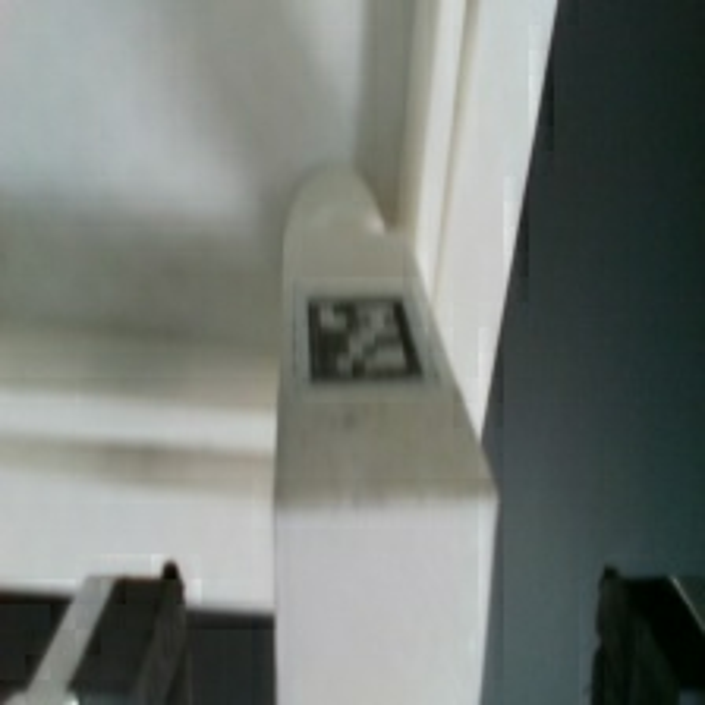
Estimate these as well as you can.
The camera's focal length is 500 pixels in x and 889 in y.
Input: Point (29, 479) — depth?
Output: 13.5 cm.
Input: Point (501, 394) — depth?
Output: 18.7 cm.
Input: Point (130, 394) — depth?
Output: 13.8 cm.
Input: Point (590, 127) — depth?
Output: 16.8 cm.
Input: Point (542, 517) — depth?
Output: 20.4 cm.
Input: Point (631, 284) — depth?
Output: 18.5 cm.
